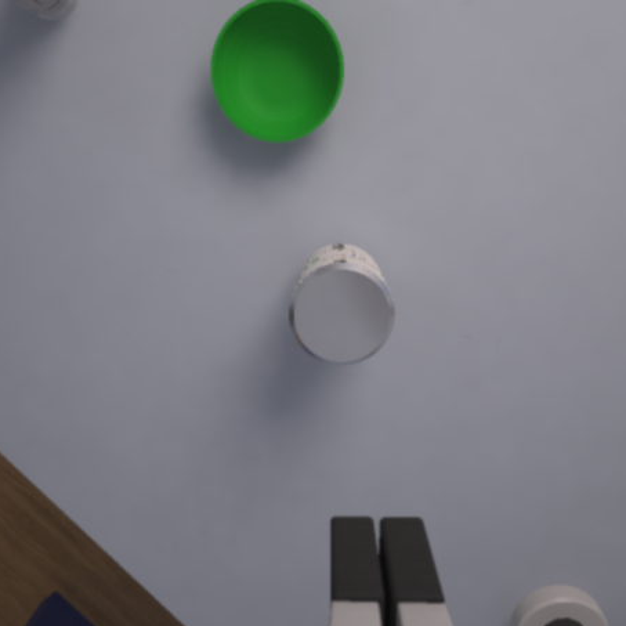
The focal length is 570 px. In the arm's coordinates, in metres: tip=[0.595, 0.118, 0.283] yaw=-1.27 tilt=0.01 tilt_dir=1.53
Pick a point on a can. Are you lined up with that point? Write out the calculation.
Can: at (340, 306)
Where the gripper would land: (345, 287)
Error right in the picture ~ -0.003 m
Error up in the picture ~ -0.013 m
Picture right, in the arm's axes = (cos(yaw), sin(yaw)) = (cos(-1.27), sin(-1.27)) = (0.296, -0.955)
Picture up, in the arm's axes = (-sin(yaw), cos(yaw)) = (0.955, 0.296)
Move = error right * picture right + error up * picture up = -0.003 * (0.296, -0.955) + (-0.013) * (0.955, 0.296) = (-0.013, -0.001) m
New position = tip + move = (0.595, 0.118) + (-0.013, -0.001) = (0.582, 0.117) m
Length of the move = sqrt((-0.013)**2 + (-0.001)**2) = 0.013 m
Lined up (within 0.02 m)? 0.013 < 0.02, so yes
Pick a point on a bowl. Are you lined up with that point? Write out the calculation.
Bowl: at (277, 69)
Where the gripper would land: (345, 287)
Error right in the picture ~ -0.053 m
Error up in the picture ~ 0.154 m
Picture right, in the arm's axes = (cos(yaw), sin(yaw)) = (cos(-1.27), sin(-1.27)) = (0.296, -0.955)
Picture up, in the arm's axes = (-sin(yaw), cos(yaw)) = (0.955, 0.296)
Move = error right * picture right + error up * picture up = -0.053 * (0.296, -0.955) + 0.154 * (0.955, 0.296) = (0.131, 0.096) m
New position = tip + move = (0.595, 0.118) + (0.131, 0.096) = (0.726, 0.214) m
Length of the move = sqrt(0.131**2 + 0.096**2) = 0.162 m
Lined up (within 0.02 m)? 0.162 >= 0.02, so no
